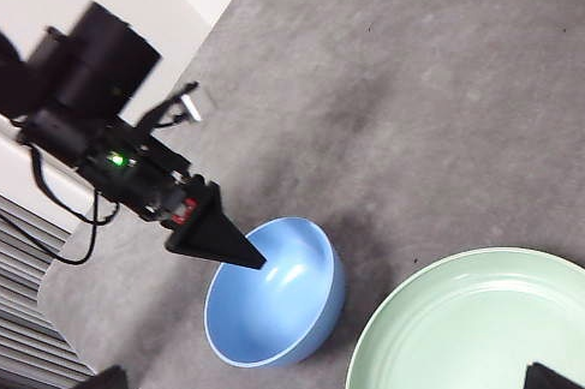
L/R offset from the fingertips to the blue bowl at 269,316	5.2 cm left
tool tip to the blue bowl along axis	33.8 cm
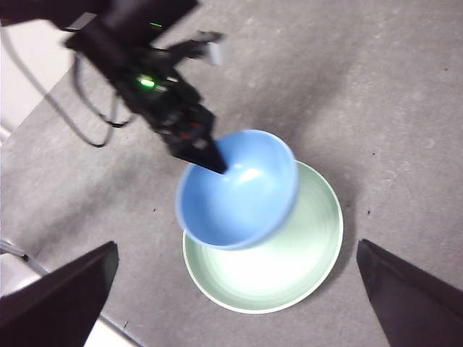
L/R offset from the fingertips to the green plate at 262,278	3.0 cm right
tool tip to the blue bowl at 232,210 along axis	21.8 cm
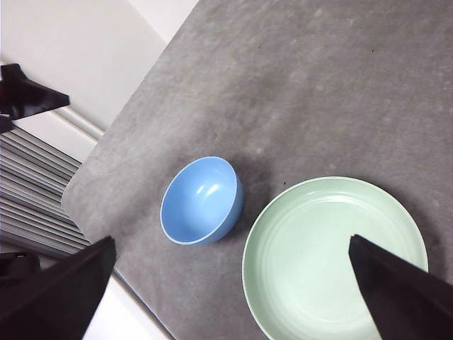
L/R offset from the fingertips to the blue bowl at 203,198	4.6 cm left
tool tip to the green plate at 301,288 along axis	18.7 cm
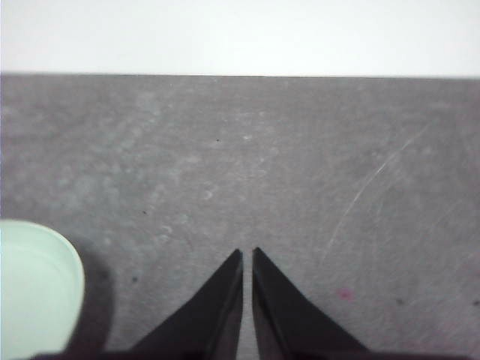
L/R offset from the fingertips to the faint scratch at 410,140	21.6 cm right
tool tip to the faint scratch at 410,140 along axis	33.0 cm
